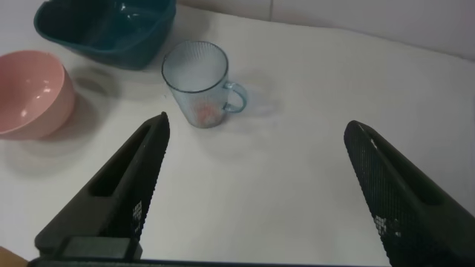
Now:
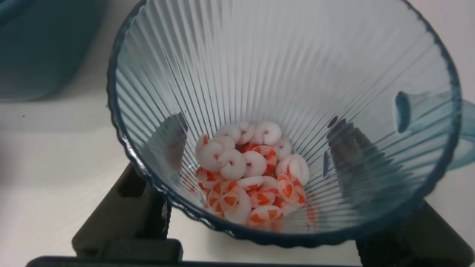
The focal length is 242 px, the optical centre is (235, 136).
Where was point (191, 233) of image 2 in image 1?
[176, 125]
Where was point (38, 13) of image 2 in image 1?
[141, 43]
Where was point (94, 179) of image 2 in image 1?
[146, 102]
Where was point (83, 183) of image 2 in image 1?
[142, 102]
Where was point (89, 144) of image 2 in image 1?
[146, 90]
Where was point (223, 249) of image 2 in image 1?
[185, 131]
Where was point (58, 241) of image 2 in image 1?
[131, 119]
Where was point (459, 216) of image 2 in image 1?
[280, 139]
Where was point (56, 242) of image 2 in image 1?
[130, 119]
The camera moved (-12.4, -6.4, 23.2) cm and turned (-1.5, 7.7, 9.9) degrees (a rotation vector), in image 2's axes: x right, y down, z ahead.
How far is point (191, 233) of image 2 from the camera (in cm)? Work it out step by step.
In image 1: (176, 125)
Lens distortion: small
Without the rotation = (176, 125) rotated by (1.5, -7.7, -9.9) degrees = (139, 132)
Shift in y = 132 - 233 = -101 px
Pixels from centre = 132 - 136 = -4 px
Depth = (focal length × move down - pixels from centre × move ahead) / shift = (242 × (-6.4) - (-4) × 23.2) / (-101) = (-1548.8 - (-92.8)) / (-101) = -1456 / (-101) = 14.4 cm
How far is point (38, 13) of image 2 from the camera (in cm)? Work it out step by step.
In image 1: (141, 43)
Lens distortion: small
Without the rotation = (141, 43) rotated by (1.5, -7.7, -9.9) degrees = (83, 51)
Shift in x = 83 - 38 = 45 px
Pixels from centre = 83 - 235 = -152 px
Depth = (focal length × move right - pixels from centre × move ahead) / shift = (242 × (-12.4) - (-152) × 23.2) / 45 = (-3000.8 - (-3526.4)) / 45 = 525.6 / 45 = 11.7 cm
